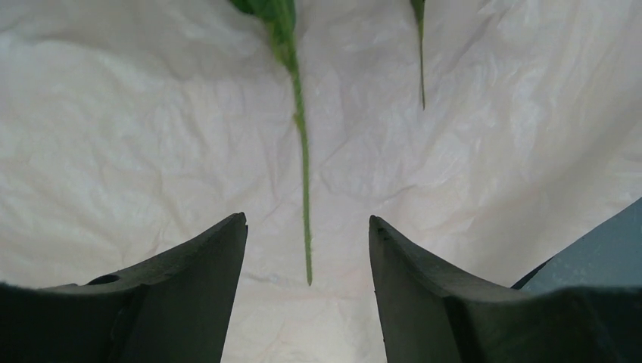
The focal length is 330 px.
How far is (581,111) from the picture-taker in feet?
0.95

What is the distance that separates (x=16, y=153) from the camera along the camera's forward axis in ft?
0.77

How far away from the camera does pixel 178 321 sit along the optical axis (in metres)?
0.08

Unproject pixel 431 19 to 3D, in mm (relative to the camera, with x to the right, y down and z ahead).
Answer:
(84, -124, 244)

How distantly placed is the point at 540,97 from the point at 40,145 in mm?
398

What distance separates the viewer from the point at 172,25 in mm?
221

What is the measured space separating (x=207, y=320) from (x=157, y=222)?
221 mm

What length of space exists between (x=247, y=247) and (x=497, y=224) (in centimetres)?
26.5

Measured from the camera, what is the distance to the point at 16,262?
28.9cm

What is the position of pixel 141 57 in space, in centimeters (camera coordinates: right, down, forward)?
(-12.4, -8.8, 22.5)

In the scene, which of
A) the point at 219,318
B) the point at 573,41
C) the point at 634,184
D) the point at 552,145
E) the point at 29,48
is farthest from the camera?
the point at 634,184

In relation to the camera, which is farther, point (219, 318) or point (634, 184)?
point (634, 184)

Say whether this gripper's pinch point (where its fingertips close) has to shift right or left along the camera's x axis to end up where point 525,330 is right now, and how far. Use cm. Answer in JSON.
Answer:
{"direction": "right", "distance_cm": 3.3}

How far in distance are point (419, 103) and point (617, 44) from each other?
16.2 centimetres

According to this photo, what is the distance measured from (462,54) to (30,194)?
14.15 inches

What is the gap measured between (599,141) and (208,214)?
1.220 feet

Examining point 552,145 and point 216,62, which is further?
point 552,145

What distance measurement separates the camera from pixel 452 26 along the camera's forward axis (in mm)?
247

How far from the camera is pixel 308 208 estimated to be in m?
0.31

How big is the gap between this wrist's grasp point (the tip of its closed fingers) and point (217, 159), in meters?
0.15

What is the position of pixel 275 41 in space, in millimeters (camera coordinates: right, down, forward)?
(-32, -100, 229)

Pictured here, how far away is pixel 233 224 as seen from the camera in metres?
0.13

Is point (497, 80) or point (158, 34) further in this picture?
point (497, 80)

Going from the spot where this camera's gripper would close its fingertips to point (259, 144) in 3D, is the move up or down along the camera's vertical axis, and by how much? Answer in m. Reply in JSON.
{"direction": "up", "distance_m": 0.050}

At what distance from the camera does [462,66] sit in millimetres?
261

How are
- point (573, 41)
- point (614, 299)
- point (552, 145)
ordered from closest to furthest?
point (614, 299) < point (573, 41) < point (552, 145)

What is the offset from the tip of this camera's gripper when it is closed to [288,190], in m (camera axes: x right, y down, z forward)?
(-0.022, -0.011, 0.149)
